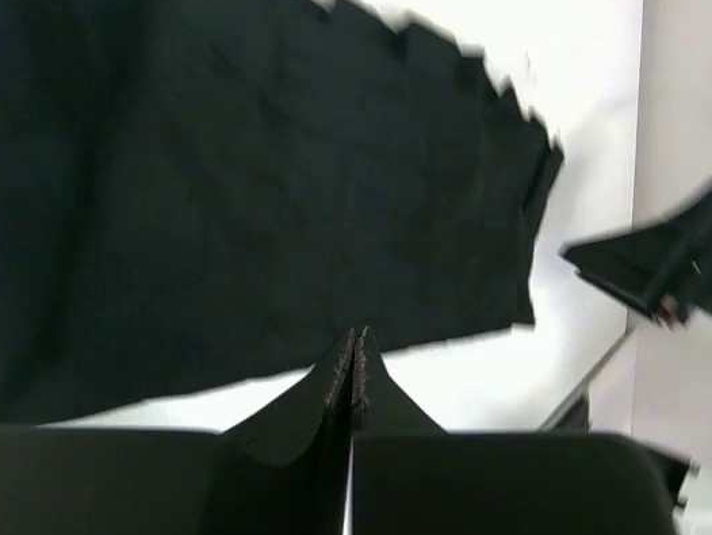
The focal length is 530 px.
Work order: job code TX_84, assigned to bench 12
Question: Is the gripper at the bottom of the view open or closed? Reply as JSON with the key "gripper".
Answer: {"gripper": "closed"}

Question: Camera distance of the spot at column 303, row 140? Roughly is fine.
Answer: That's 12 inches.

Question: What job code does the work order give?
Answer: The job code is TX_84.

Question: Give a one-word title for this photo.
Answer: Fabric

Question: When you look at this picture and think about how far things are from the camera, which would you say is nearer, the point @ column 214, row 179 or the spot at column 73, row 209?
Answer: I'd say the spot at column 73, row 209.

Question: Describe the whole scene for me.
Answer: A large piece of dark cloth lies spread over a bright white surface, with one edge looking wavy or gathered. Black gripper fingers reach in from the bottom of the view. Another dark, pointed device shows out of focus at the right.

